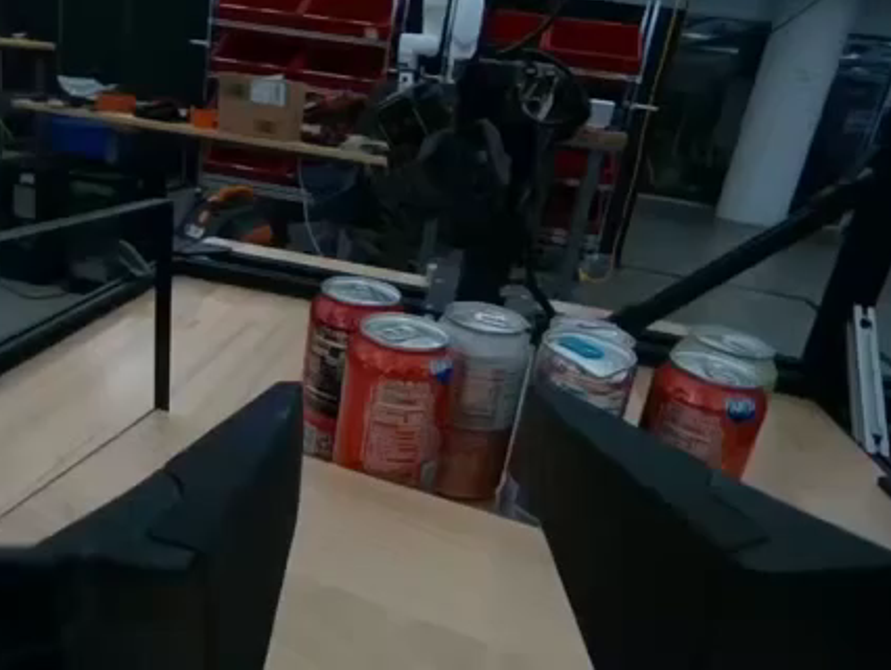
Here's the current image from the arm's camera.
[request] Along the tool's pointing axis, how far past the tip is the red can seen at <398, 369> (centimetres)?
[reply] 24.7
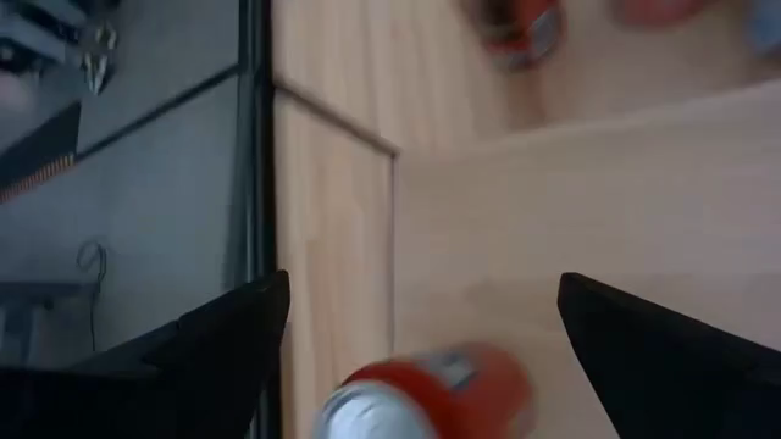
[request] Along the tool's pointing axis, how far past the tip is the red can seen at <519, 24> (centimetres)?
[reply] 18.8
